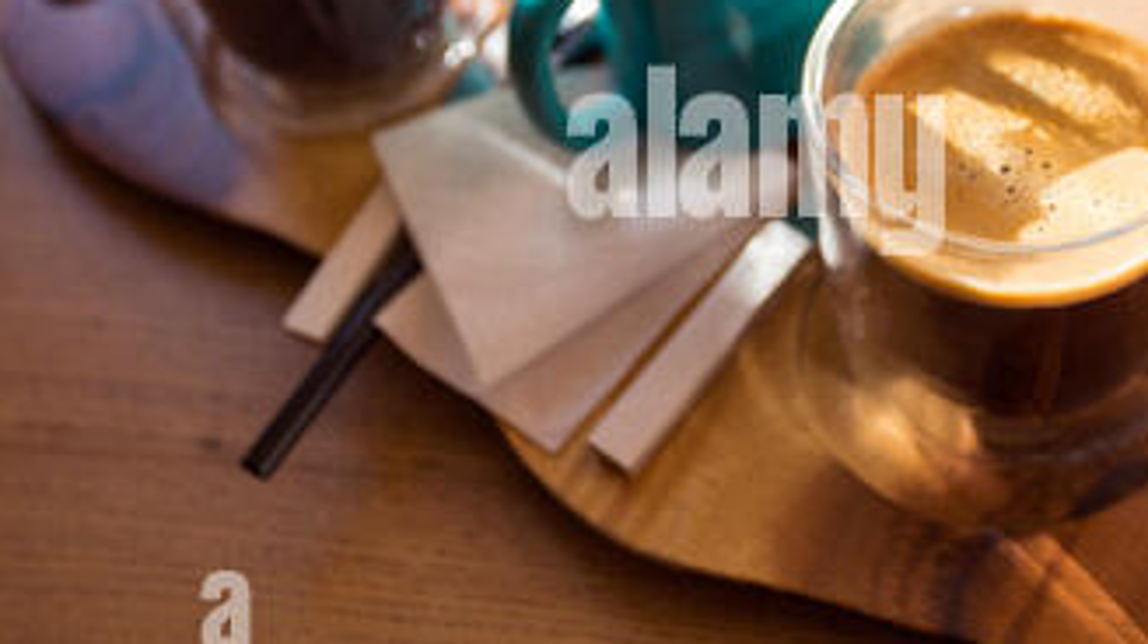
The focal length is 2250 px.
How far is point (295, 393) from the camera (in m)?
0.46
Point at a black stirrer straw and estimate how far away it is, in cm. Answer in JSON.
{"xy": [334, 362], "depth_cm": 46.1}
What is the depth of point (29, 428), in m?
0.47
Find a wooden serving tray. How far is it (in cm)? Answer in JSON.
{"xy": [1100, 593], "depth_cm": 41.1}
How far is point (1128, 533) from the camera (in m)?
0.42
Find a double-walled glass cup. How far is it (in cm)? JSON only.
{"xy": [1016, 313], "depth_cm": 41.0}
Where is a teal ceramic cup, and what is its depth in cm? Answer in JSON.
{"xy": [684, 5], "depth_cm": 45.1}
